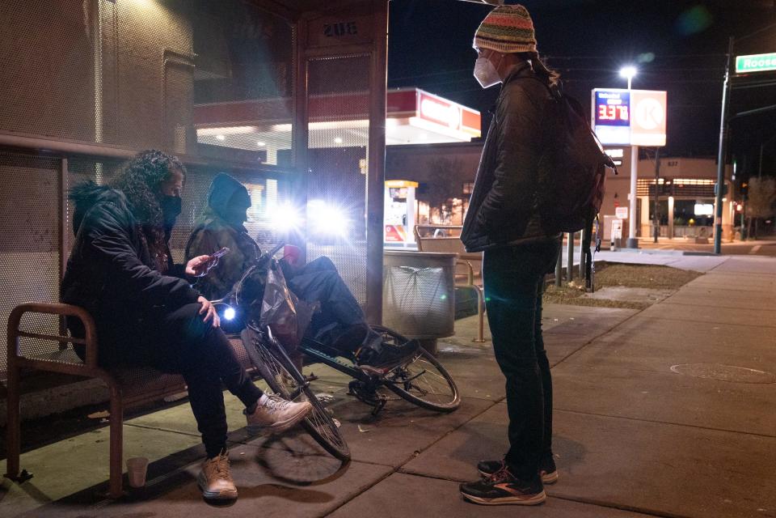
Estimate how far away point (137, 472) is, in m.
3.225
